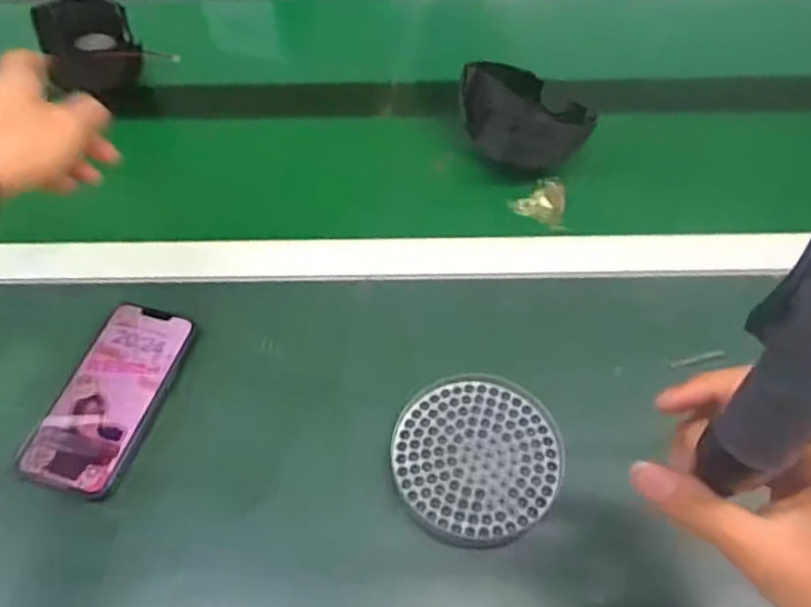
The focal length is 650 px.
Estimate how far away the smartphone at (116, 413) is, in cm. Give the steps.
Opposite edges: (172, 314), (54, 488)
Real span across the view: about 15.2 cm
Span in the image = sqrt((172 - 54)^2 + (488 - 314)^2) = 210 px
Distance from the camera = focal length * real span / span in the image = 650 * 15.2 / 210 = 47.0 cm
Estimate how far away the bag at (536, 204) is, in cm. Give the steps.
Opposite edges: (508, 204), (565, 204)
Real span across the view: about 5.2 cm
Span in the image = 565 - 508 = 57 px
Distance from the camera = focal length * real span / span in the image = 650 * 5.2 / 57 = 59.3 cm
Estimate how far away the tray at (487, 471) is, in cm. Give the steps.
Opposite edges: (389, 456), (565, 456)
Real span across the view: about 12.1 cm
Span in the image = 565 - 389 = 176 px
Distance from the camera = focal length * real span / span in the image = 650 * 12.1 / 176 = 44.7 cm
